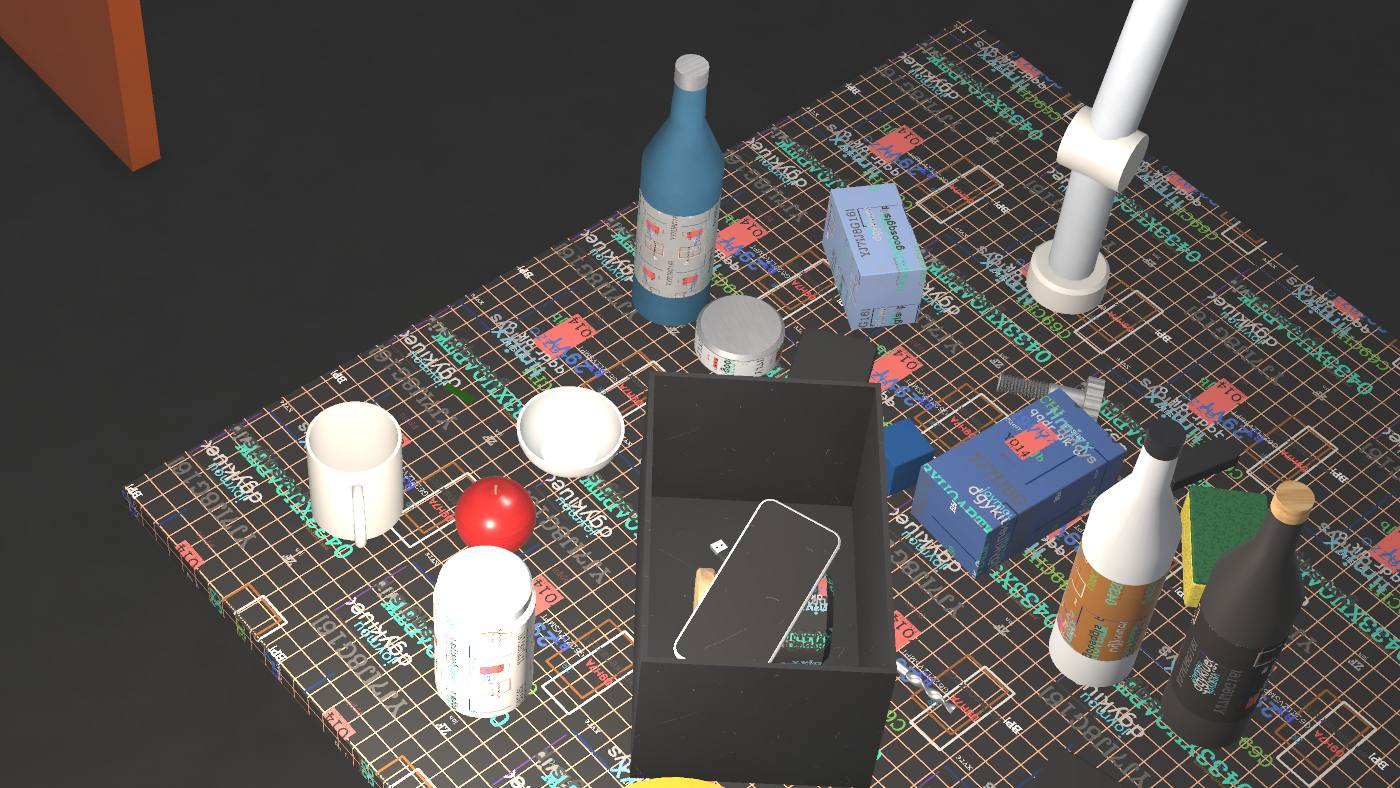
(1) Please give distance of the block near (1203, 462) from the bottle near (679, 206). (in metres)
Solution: around 0.54m
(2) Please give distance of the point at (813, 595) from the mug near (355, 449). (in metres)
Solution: around 0.44m
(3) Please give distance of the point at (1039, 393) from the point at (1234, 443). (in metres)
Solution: around 0.19m
